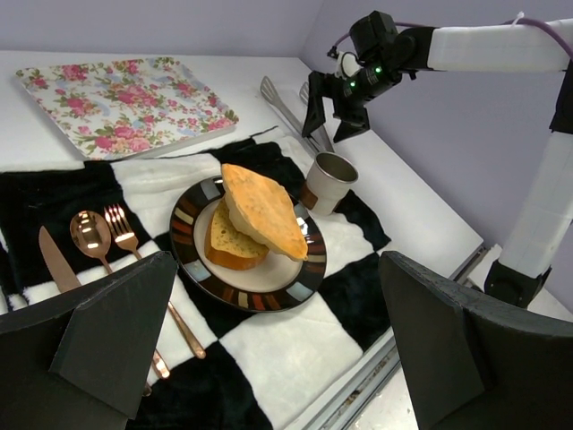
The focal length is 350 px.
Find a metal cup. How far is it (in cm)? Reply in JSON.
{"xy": [329, 179], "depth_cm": 53.4}
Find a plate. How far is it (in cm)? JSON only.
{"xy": [295, 287], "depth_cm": 46.3}
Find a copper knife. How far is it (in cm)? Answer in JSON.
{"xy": [58, 264], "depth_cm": 36.0}
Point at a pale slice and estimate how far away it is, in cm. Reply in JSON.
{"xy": [231, 246], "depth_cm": 44.2}
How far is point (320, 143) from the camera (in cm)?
74.1
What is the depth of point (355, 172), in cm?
56.7
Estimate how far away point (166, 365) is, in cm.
34.9
